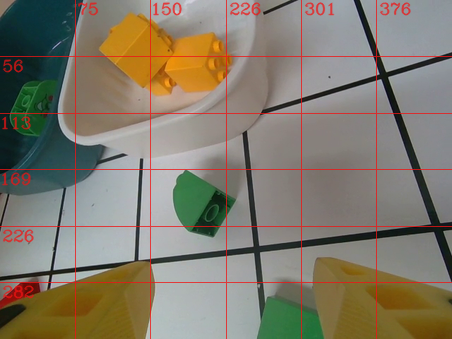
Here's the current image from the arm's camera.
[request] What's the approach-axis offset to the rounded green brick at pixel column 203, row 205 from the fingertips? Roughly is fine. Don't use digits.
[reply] eight centimetres
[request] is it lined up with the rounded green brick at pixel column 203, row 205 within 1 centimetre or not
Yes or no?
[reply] no
